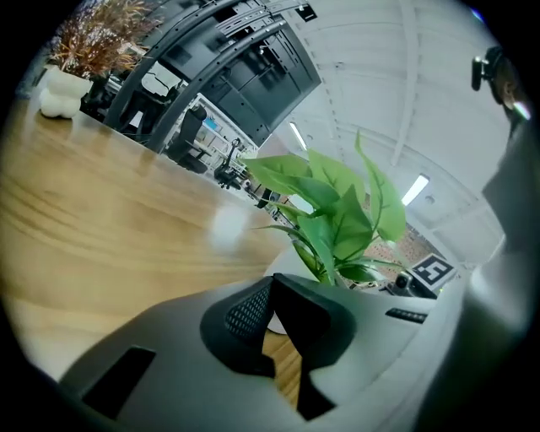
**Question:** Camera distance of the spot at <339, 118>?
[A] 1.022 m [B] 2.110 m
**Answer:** [B] 2.110 m

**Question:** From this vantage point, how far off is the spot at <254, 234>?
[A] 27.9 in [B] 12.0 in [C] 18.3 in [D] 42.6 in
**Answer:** [B] 12.0 in

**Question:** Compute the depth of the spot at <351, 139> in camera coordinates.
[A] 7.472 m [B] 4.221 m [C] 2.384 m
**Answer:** [C] 2.384 m

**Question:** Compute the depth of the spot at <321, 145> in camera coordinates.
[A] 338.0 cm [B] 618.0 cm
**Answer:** [A] 338.0 cm

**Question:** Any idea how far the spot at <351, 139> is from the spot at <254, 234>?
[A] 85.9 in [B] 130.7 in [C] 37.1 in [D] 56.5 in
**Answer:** [B] 130.7 in

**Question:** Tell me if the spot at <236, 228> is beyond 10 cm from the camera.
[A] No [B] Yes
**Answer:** [B] Yes

